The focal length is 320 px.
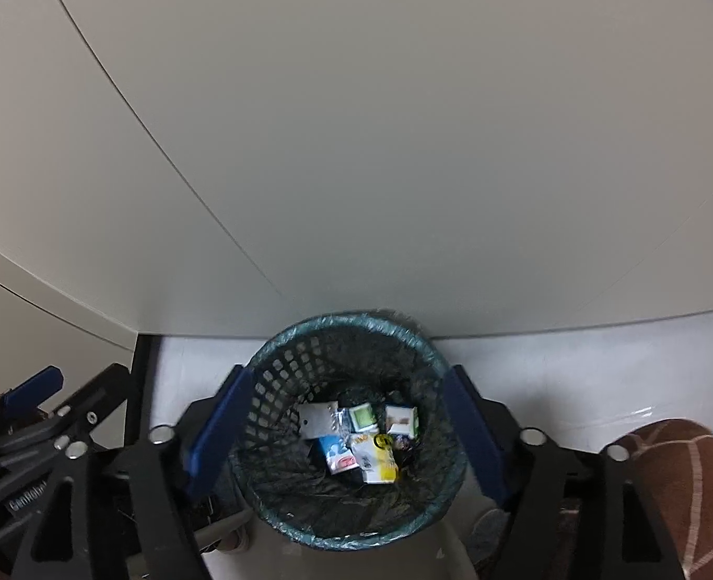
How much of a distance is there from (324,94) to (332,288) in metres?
0.228

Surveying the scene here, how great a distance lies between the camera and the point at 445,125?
14.5 centimetres

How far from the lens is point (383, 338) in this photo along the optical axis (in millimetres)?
377

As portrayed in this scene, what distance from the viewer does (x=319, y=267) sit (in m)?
0.296

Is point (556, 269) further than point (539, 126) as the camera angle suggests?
Yes

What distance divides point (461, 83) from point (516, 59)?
0.030 m

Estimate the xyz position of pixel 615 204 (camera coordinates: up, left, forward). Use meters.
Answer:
(0.064, -0.194, 0.177)

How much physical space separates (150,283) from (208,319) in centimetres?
14.0

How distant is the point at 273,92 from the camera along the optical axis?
0.129 metres

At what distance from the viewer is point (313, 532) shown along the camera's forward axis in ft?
0.921

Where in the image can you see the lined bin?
(259, 398)

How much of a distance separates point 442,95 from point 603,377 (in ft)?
2.135

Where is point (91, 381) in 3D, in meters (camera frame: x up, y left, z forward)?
(-0.041, 0.120, 0.105)

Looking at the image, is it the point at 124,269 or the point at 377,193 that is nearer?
the point at 377,193

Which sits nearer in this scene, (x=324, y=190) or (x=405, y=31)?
(x=405, y=31)

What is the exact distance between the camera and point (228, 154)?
0.544 feet

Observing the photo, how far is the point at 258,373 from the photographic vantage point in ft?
1.228

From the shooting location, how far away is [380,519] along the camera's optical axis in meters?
0.308
